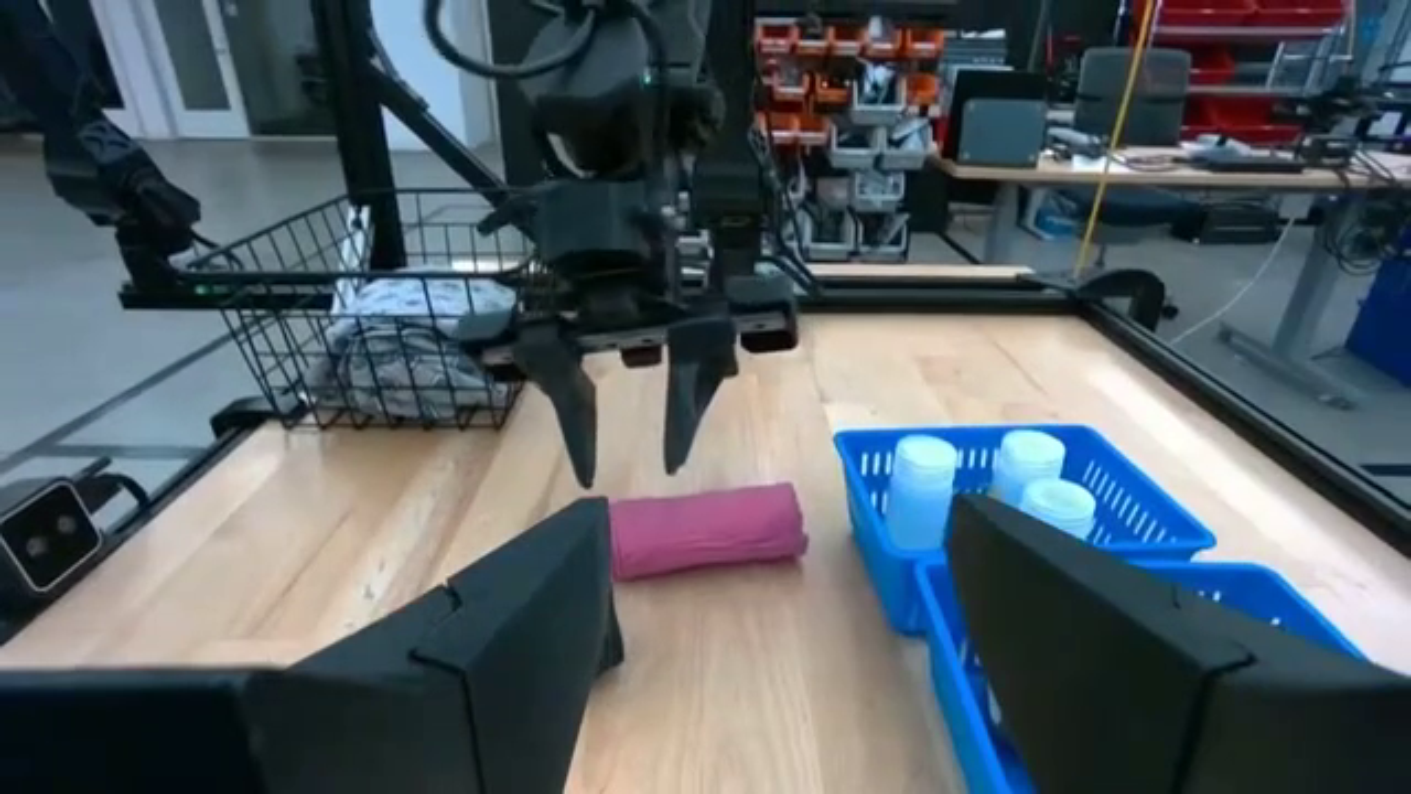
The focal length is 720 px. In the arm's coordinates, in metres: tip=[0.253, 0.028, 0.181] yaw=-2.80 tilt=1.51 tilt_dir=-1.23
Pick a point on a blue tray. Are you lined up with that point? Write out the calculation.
Blue tray: at (1138, 512)
Spot straight below the gripper: below the picture
Offset right in the picture ~ 0.213 m
Offset up in the picture ~ 0.222 m
Picture right, in the arm's axes = (cos(yaw), sin(yaw)) = (cos(-2.80), sin(-2.80)) = (-0.942, -0.335)
Picture up, in the arm's axes = (-sin(yaw), cos(yaw)) = (0.335, -0.942)
Move = offset right * picture right + offset up * picture up = 0.213 * (-0.942, -0.335) + 0.222 * (0.335, -0.942) = (-0.126, -0.280) m
Goal = tip + move = (0.253, 0.028) + (-0.126, -0.280) = (0.127, -0.252) m
Distance to move = sqrt((-0.126)**2 + (-0.280)**2) = 0.307 m
Lined up (within 0.02 m)? 0.307 >= 0.02, so no
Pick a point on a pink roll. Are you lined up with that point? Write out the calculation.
Pink roll: at (706, 530)
Spot straight below the gripper: below the picture
Offset right in the picture ~ -0.013 m
Offset up in the picture ~ 0.226 m
Picture right, in the arm's axes = (cos(yaw), sin(yaw)) = (cos(-2.80), sin(-2.80)) = (-0.942, -0.335)
Picture up, in the arm's axes = (-sin(yaw), cos(yaw)) = (0.335, -0.942)
Move = offset right * picture right + offset up * picture up = -0.013 * (-0.942, -0.335) + 0.226 * (0.335, -0.942) = (0.088, -0.209) m
Goal = tip + move = (0.253, 0.028) + (0.088, -0.209) = (0.341, -0.181) m
Distance to move = sqrt(0.088**2 + (-0.209)**2) = 0.227 m
Lined up (within 0.02 m)? 0.227 >= 0.02, so no
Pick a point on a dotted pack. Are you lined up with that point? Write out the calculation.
Dotted pack: at (422, 331)
Spot straight below the gripper: below the picture
Offset right in the picture ~ -0.206 m
Offset up in the picture ~ 0.373 m
Picture right, in the arm's axes = (cos(yaw), sin(yaw)) = (cos(-2.80), sin(-2.80)) = (-0.942, -0.335)
Picture up, in the arm's axes = (-sin(yaw), cos(yaw)) = (0.335, -0.942)
Move = offset right * picture right + offset up * picture up = -0.206 * (-0.942, -0.335) + 0.373 * (0.335, -0.942) = (0.319, -0.282) m
Goal = tip + move = (0.253, 0.028) + (0.319, -0.282) = (0.572, -0.254) m
Distance to move = sqrt(0.319**2 + (-0.282)**2) = 0.426 m
Lined up (within 0.02 m)? 0.426 >= 0.02, so no
